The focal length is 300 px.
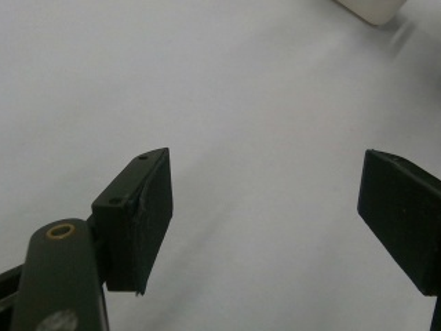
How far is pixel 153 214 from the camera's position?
3.38 inches

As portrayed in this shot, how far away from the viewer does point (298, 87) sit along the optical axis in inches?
9.93

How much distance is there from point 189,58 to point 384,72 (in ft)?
0.668

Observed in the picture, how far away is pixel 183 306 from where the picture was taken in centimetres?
14.9

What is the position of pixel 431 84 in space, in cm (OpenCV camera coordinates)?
(22.9, -8.7, 31.0)

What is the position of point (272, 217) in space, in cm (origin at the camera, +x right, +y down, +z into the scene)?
(3.3, 3.2, 18.6)

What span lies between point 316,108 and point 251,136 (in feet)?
0.234

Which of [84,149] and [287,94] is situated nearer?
[84,149]

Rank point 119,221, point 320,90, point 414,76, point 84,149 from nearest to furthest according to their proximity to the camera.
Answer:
point 119,221
point 84,149
point 320,90
point 414,76

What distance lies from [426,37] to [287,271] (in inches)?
14.29

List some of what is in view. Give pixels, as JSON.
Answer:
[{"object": "white holder", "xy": [373, 7]}]

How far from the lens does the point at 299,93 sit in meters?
0.249

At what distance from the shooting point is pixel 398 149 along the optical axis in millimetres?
247

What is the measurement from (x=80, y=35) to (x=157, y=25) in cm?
6.0

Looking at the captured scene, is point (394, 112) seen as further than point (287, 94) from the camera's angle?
Yes

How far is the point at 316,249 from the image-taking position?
0.599ft

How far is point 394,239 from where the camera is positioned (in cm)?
8.6

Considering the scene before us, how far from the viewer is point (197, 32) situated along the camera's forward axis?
255mm
